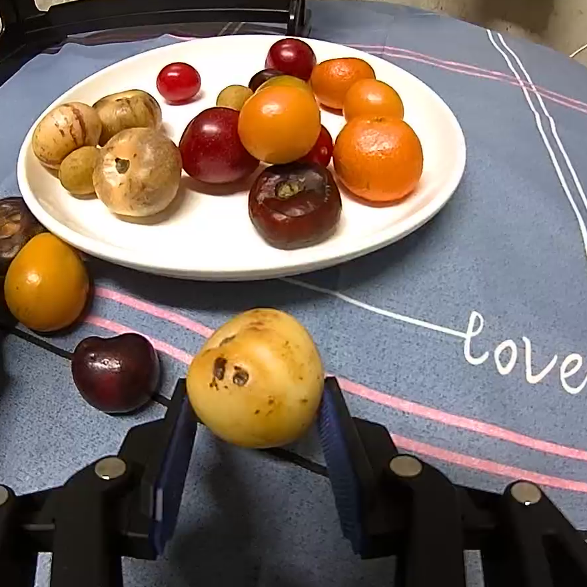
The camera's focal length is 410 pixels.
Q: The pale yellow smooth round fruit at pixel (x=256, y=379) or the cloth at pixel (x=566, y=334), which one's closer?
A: the pale yellow smooth round fruit
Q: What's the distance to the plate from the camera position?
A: 18.7 cm
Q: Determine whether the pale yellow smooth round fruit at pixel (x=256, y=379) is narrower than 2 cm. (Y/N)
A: N
